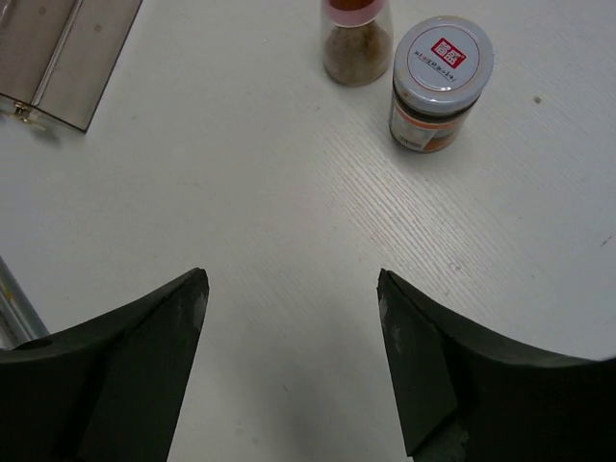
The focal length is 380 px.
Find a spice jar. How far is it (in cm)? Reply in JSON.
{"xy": [444, 60], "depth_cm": 23.6}
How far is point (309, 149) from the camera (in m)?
0.34
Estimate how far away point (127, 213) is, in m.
0.37
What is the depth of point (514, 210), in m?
0.31
